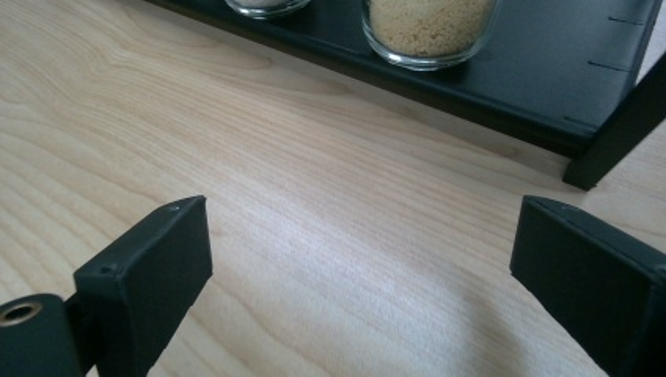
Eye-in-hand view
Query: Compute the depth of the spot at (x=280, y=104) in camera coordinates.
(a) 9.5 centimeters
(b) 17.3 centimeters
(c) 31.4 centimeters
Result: (b)
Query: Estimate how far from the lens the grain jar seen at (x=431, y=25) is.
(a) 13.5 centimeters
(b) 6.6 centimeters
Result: (a)
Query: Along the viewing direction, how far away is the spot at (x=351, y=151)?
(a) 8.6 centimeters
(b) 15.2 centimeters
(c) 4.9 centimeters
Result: (b)
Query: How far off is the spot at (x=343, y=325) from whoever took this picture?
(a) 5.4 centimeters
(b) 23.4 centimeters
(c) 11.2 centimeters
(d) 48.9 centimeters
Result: (c)
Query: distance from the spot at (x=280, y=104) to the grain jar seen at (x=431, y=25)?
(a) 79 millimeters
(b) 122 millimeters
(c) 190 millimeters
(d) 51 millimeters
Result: (a)
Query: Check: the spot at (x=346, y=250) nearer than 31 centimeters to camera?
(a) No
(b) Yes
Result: (b)
